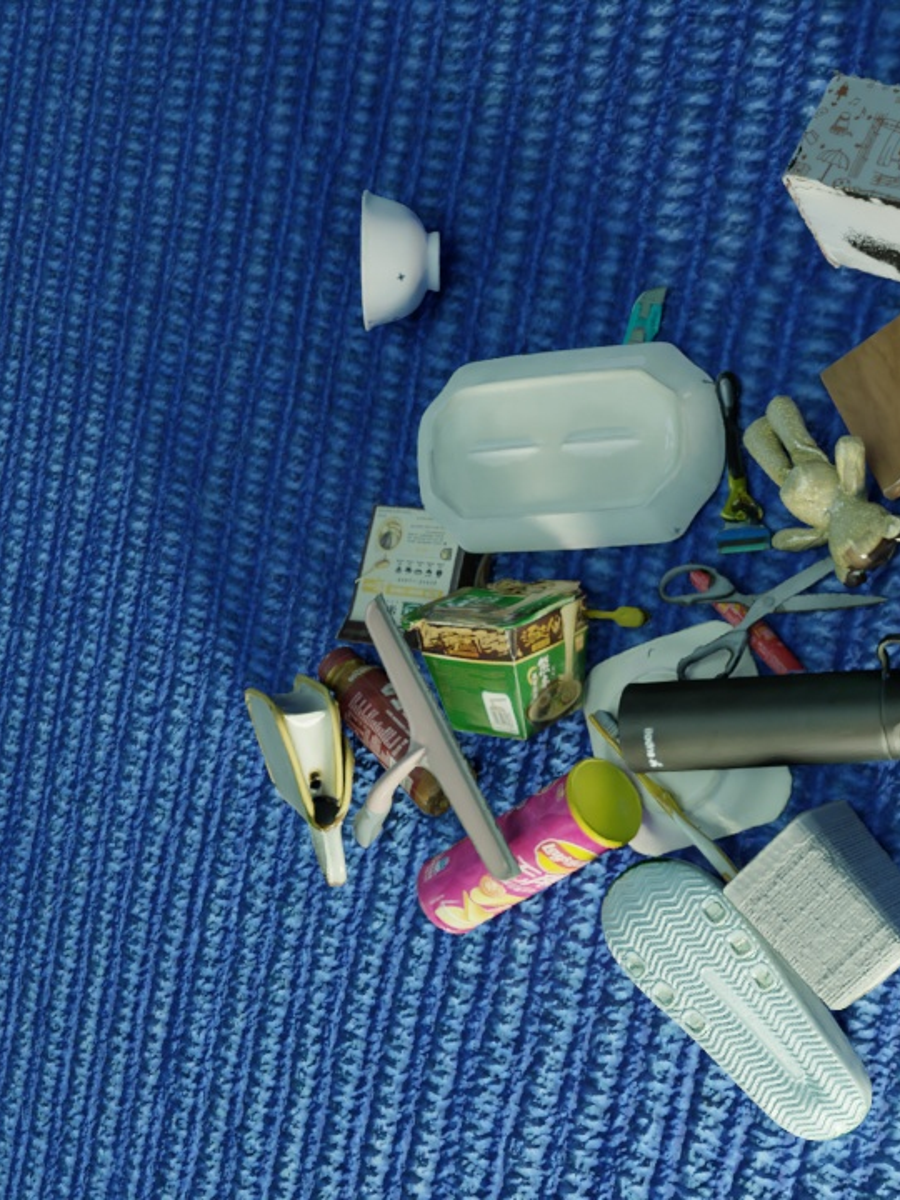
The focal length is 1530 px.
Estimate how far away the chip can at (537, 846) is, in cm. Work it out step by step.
Opposite edges: (426, 917), (632, 783)
Actual span across the view ≈ 19.6 cm
Apparent span = sqrt((632 - 426)^2 + (917 - 783)^2) = 246 px
Distance = focal length * actual span / apparent span = 1530 * 19.6 / 246 = 121.9 cm
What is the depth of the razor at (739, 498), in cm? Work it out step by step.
Opposite edges: (731, 372), (730, 554)
Actual span across the view ≈ 13.9 cm
Apparent span = sqrt((731 - 730)^2 + (554 - 372)^2) = 182 px
Distance = focal length * actual span / apparent span = 1530 * 13.9 / 182 = 116.9 cm
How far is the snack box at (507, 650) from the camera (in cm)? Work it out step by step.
Opposite edges: (409, 628), (585, 628)
Actual span across the view ≈ 14.0 cm
Apparent span = 585 - 409 = 176 px
Distance = focal length * actual span / apparent span = 1530 * 14.0 / 176 = 121.7 cm
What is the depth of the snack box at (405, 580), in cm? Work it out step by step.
Opposite edges: (359, 574), (491, 574)
Actual span across the view ≈ 11.3 cm
Apparent span = 491 - 359 = 132 px
Distance = focal length * actual span / apparent span = 1530 * 11.3 / 132 = 131.0 cm
